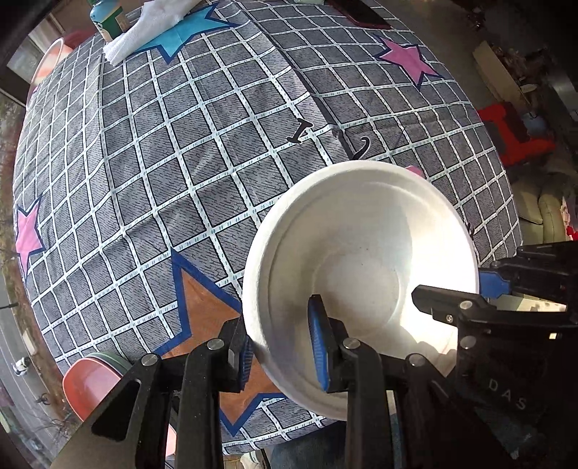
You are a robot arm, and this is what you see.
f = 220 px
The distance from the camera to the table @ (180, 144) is 30.6 centimeters.
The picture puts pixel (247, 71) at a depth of 31.5 centimeters.
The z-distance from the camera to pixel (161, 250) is 30.3 centimeters.
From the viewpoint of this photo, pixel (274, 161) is 32.2 centimeters away.
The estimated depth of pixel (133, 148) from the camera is 29.7 centimeters.
